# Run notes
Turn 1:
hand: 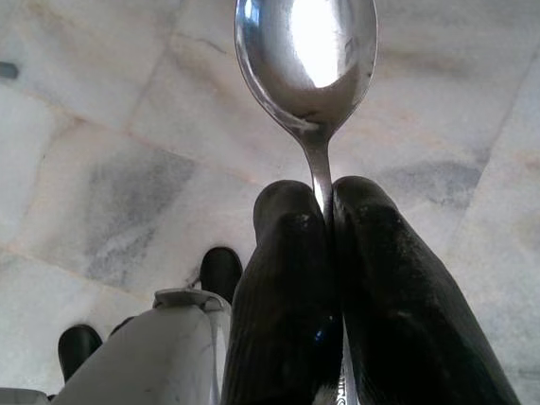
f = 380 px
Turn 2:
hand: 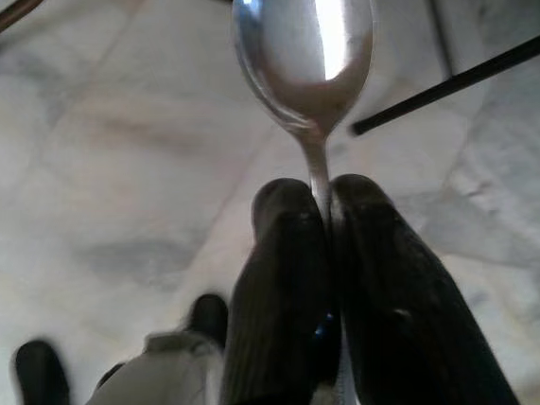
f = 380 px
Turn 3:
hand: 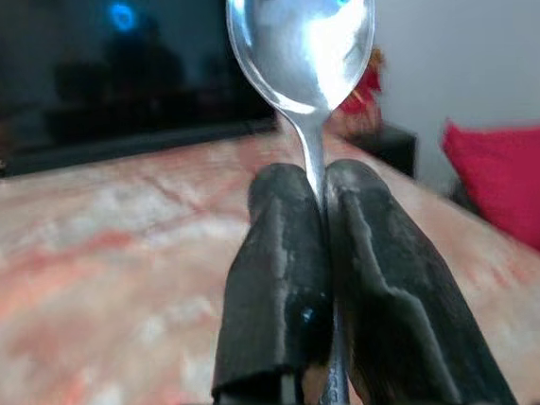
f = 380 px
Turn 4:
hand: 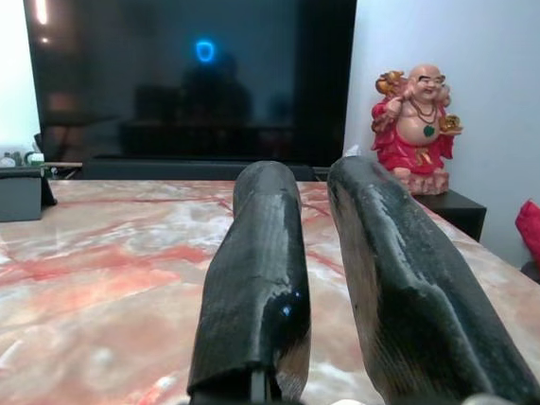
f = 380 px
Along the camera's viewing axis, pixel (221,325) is 7.2 cm out.
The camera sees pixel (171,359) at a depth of 30.6 cm.
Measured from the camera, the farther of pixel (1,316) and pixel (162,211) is pixel (162,211).
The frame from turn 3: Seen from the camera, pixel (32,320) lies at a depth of 35.0 cm.
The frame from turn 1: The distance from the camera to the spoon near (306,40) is 10.4 cm.
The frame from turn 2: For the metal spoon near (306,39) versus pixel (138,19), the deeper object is pixel (138,19).
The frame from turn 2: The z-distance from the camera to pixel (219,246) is 64.8 cm.
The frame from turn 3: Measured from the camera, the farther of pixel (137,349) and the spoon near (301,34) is pixel (137,349).
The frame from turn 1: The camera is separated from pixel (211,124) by 65.5 cm.
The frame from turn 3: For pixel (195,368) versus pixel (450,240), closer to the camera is pixel (195,368).
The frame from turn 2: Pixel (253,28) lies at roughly 10.3 cm from the camera.
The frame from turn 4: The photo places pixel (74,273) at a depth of 43.2 cm.
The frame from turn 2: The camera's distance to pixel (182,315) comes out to 64.1 cm.
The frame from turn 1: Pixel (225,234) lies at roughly 65.4 cm from the camera.
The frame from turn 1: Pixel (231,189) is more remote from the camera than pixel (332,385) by 58.9 cm.
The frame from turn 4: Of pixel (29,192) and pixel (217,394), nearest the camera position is pixel (217,394).
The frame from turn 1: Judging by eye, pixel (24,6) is 65.7 cm from the camera.
